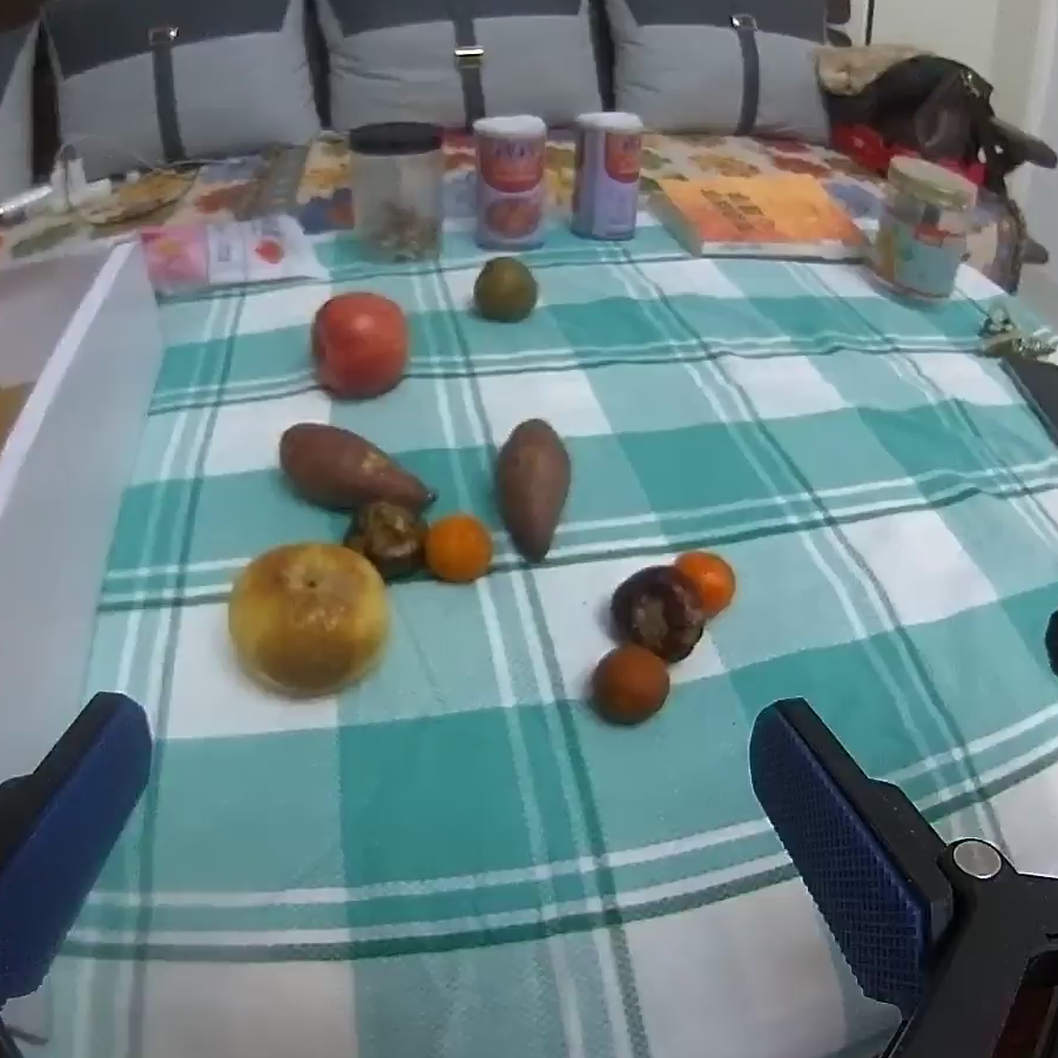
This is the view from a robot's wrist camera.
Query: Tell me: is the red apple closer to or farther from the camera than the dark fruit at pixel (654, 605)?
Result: Farther.
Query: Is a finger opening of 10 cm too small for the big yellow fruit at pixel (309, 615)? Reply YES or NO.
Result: NO.
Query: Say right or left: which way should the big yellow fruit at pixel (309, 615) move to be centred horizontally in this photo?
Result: Right.
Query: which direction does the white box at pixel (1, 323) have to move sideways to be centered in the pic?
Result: Right.
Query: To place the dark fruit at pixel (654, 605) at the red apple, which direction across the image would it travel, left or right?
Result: Left.
